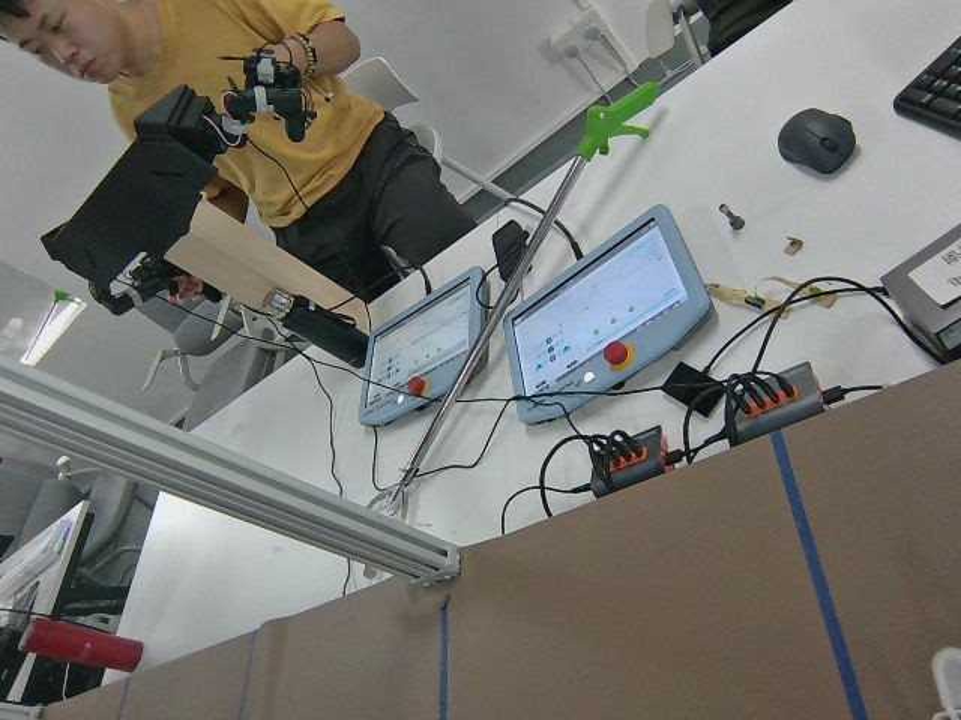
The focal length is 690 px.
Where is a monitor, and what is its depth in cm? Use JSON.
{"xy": [632, 299], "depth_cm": 89.8}
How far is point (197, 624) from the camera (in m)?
1.36
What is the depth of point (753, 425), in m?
0.70
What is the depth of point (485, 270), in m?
1.21
